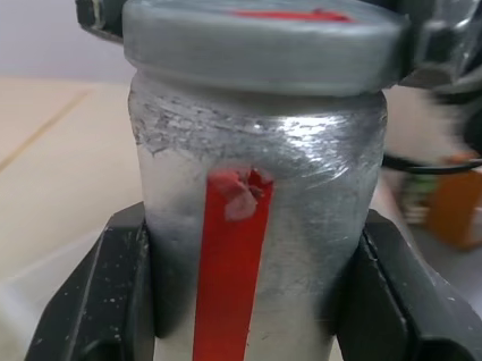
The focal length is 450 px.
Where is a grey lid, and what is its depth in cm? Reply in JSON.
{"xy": [290, 41], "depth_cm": 5.6}
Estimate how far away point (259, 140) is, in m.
0.06
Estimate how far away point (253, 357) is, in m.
0.08
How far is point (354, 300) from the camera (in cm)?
7.8
